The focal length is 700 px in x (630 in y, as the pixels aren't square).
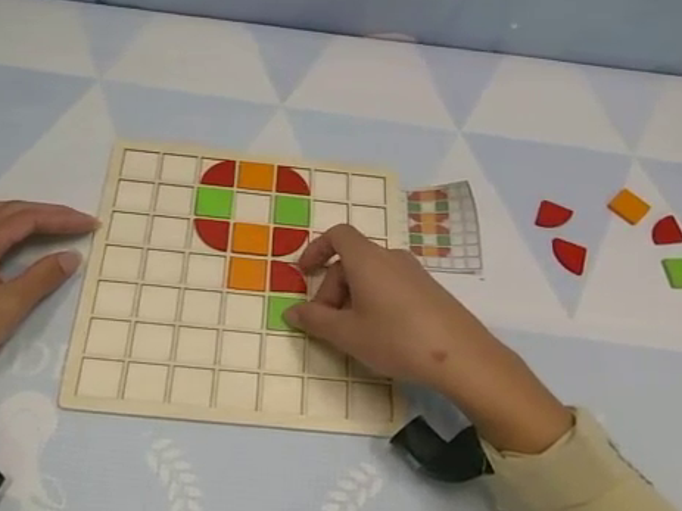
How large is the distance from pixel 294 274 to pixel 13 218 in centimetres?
19.5

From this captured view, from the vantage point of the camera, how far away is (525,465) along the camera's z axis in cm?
39.0

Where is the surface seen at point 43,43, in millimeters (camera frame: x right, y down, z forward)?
(-246, -194, 536)

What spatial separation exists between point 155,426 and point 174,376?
3.5cm

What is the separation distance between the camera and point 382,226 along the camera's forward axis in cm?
53.5

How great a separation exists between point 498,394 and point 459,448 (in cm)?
6.3

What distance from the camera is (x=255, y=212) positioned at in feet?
1.680

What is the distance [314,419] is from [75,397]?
0.153 meters

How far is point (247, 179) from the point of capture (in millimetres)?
521

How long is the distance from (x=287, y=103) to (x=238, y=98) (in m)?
0.041

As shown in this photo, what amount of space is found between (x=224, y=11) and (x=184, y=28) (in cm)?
3.9

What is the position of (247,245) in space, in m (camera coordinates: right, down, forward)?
(-0.068, -0.008, 0.501)

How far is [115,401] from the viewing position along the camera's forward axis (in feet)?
1.427

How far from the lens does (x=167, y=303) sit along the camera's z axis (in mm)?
470

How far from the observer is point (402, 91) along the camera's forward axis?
60.9 cm

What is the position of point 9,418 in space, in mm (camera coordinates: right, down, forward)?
(-203, 112, 415)

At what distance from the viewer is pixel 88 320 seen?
17.73 inches

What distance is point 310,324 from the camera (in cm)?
45.1
